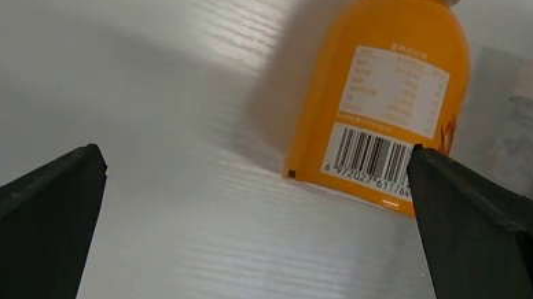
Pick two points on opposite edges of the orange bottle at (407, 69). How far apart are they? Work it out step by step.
True size ≈ 5.9 cm
Edge pixels: (324, 44), (465, 88)
Size in the image = √((465 − 324)² + (88 − 44)²) = 148 px
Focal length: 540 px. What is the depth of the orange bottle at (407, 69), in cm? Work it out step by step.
Depth = focal length × true size ÷ size in the image = 540 × 5.9 ÷ 148 = 21.5 cm
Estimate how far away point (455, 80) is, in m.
0.209
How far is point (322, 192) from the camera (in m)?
0.269
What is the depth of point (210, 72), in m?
0.243
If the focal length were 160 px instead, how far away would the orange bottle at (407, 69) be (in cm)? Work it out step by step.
Depth = focal length × true size ÷ size in the image = 160 × 5.9 ÷ 148 = 6.4 cm
